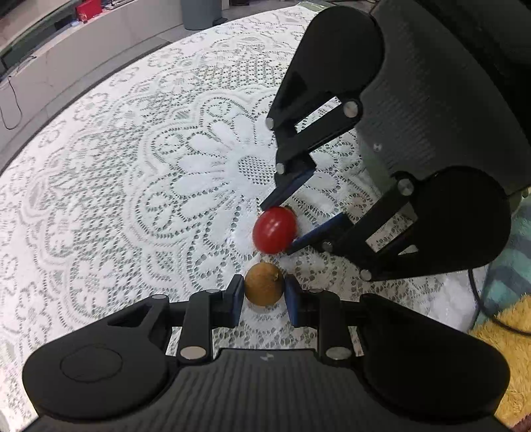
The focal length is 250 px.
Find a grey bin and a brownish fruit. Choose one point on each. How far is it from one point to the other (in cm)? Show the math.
Grey bin: at (199, 14), depth: about 103.8 cm
Brownish fruit: at (264, 281), depth: about 14.8 cm
Gap in the image plane: about 132.2 cm
Depth gap = 103.8 - 14.8 = 89.0 cm
Total distance = sqrt(gap in the image plane^2 + depth gap^2) = sqrt(132.2^2 + 89.0^2) = 159.4 cm
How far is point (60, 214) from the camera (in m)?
0.190
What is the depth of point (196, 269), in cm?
18.3
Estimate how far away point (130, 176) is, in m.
0.211
